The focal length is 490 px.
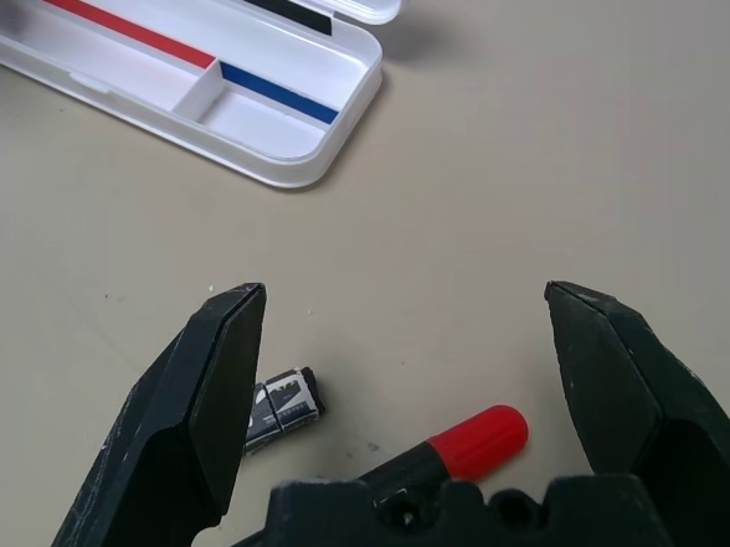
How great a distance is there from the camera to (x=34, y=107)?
8.31 inches

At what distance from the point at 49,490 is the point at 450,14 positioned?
27.5 centimetres

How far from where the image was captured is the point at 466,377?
173mm

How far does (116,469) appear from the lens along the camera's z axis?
0.221 ft

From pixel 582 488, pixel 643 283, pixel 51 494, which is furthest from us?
pixel 643 283

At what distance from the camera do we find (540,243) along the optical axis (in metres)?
0.200

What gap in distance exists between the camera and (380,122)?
0.223 meters

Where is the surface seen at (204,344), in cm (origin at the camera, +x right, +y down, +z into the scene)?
(-2.9, 1.3, 9.0)

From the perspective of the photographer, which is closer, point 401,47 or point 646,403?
point 646,403

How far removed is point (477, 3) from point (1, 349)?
27.5 cm

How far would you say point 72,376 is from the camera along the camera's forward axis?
0.164 metres

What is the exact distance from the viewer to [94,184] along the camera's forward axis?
0.196m

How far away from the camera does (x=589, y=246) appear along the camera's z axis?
0.661ft

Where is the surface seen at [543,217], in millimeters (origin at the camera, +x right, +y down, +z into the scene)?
(75, -24, 206)

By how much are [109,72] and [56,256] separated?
0.296ft

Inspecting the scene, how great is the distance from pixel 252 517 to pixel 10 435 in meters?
0.081

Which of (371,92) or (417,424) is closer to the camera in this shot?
(417,424)

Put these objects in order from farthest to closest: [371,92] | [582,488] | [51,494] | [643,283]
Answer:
[371,92] → [643,283] → [51,494] → [582,488]

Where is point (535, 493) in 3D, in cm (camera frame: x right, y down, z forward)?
(5.5, 7.1, 15.7)

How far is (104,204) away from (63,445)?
9.1 cm

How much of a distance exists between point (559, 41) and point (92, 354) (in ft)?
0.871

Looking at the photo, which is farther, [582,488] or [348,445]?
[348,445]

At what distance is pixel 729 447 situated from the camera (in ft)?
0.229
